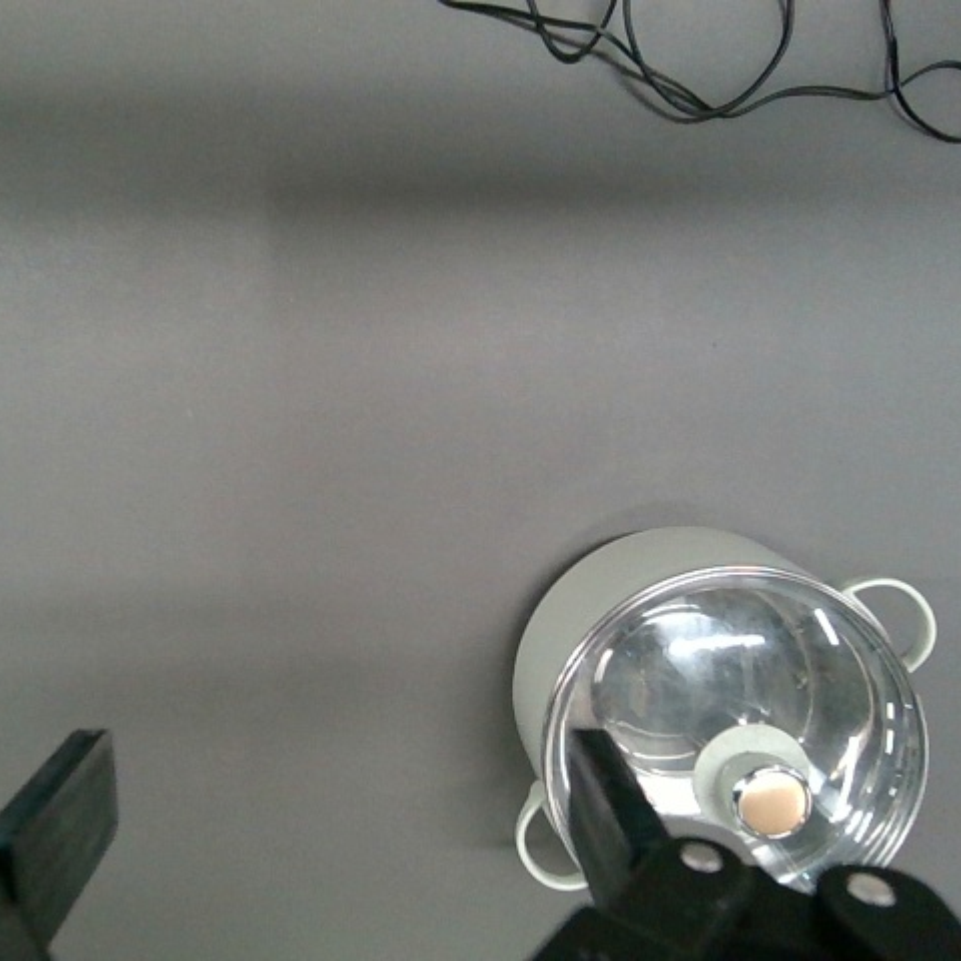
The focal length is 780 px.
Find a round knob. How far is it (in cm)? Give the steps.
Location: (769, 799)
Edges: (733, 802), (811, 802)
Span in the image = 811 - 733 = 78 px
Actual span ≈ 4.2 cm
Depth = focal length * actual span / span in the image = 780 * 4.2 / 78 = 42.0 cm
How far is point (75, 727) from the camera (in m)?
0.629
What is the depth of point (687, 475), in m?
0.596
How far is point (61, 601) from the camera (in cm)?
61.7
